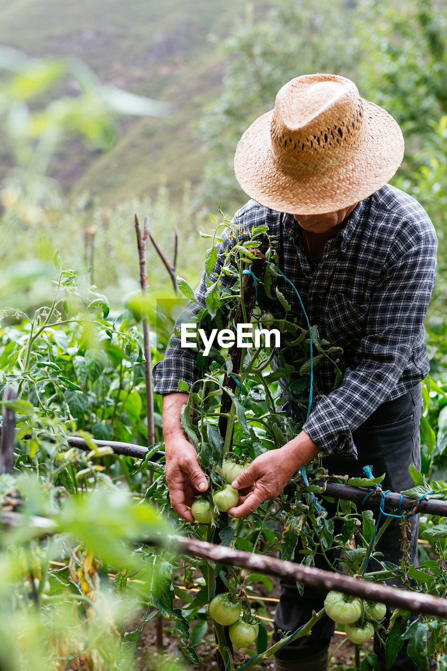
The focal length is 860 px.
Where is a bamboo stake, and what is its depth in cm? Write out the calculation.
Pixel: (145, 325)
Edges: (136, 214), (153, 443)
Size in pixels = sqrt((153 - 136)^2 + (443 - 214)^2) = 230 px
Physical size ≈ 57.0 cm
Depth = focal length * physical size / size in pixels = 860 * 57.0 / 230 = 213.1 cm
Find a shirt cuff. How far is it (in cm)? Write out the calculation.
Pixel: (330, 429)
Edges: (316, 398), (351, 458)
Size in pixels = sqrt((351 - 316)^2 + (458 - 398)^2) = 69 px
Physical size ≈ 13.4 cm
Depth = focal length * physical size / size in pixels = 860 * 13.4 / 69 = 167.0 cm
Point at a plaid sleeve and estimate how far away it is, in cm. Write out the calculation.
Pixel: (381, 342)
Edges: (329, 453), (434, 229)
Size in pixels = sqrt((434 - 329)^2 + (453 - 229)^2) = 247 px
Physical size ≈ 49.4 cm
Depth = focal length * physical size / size in pixels = 860 * 49.4 / 247 = 172.0 cm
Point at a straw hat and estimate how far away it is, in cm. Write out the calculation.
Pixel: (317, 148)
Edges: (236, 172), (397, 124)
Size in pixels = sqrt((397 - 236)^2 + (172 - 124)^2) = 168 px
Physical size ≈ 33.0 cm
Depth = focal length * physical size / size in pixels = 860 * 33.0 / 168 = 168.9 cm
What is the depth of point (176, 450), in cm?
165.9
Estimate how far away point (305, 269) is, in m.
1.877
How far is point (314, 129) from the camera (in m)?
1.625
